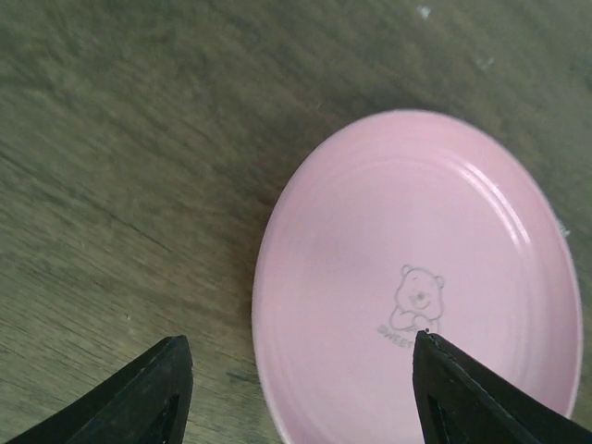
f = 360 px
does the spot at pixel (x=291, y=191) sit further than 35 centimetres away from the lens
no
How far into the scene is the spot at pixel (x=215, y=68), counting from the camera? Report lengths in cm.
17.9 centimetres
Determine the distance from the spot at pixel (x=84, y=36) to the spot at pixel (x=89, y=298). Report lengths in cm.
11.4 centimetres
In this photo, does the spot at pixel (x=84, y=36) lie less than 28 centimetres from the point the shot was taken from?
yes
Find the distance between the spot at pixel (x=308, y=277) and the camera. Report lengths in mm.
173 millimetres
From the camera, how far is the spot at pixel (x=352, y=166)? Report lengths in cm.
18.6 centimetres
